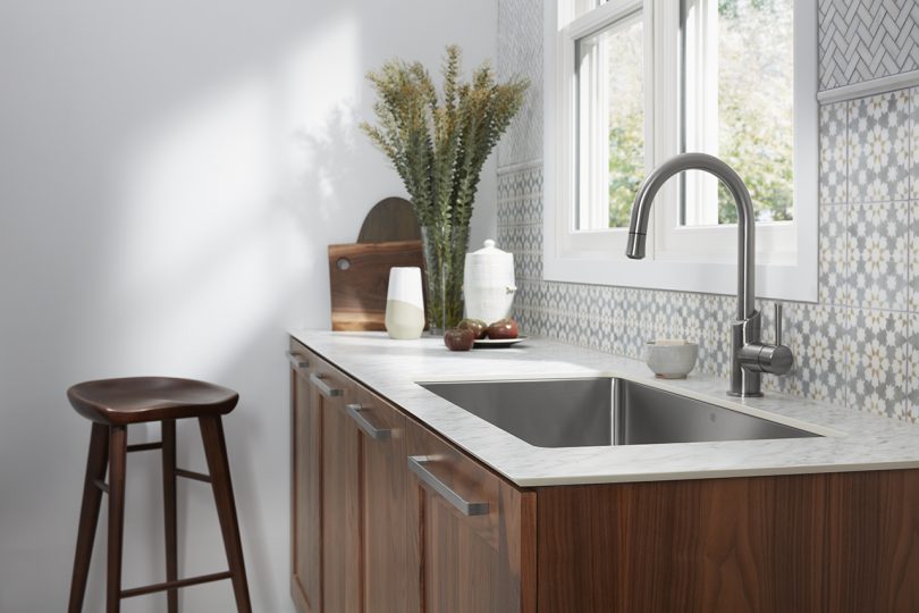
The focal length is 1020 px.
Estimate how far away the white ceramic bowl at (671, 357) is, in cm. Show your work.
Endpoints: (645, 357), (697, 357)
Physical size ≈ 9.3 cm
Apparent size = 697 - 645 = 52 px
Depth = focal length · physical size / apparent size = 1020 · 9.3 / 52 = 182.4 cm
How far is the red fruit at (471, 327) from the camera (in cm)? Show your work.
Endpoints: (460, 321), (484, 335)
Physical size ≈ 6.8 cm
Apparent size = √((484 - 460)² + (335 - 321)²) = 28 px
Depth = focal length · physical size / apparent size = 1020 · 6.8 / 28 = 247.7 cm
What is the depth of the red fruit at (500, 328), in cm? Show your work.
Endpoints: (485, 329), (518, 329)
Physical size ≈ 8.0 cm
Apparent size = 518 - 485 = 33 px
Depth = focal length · physical size / apparent size = 1020 · 8.0 / 33 = 247.3 cm
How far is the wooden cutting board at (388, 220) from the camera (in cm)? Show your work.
Endpoints: (357, 236), (421, 235)
Physical size ≈ 19.2 cm
Apparent size = √((421 - 357)² + (236 - 235)²) = 64 px
Depth = focal length · physical size / apparent size = 1020 · 19.2 / 64 = 306.0 cm
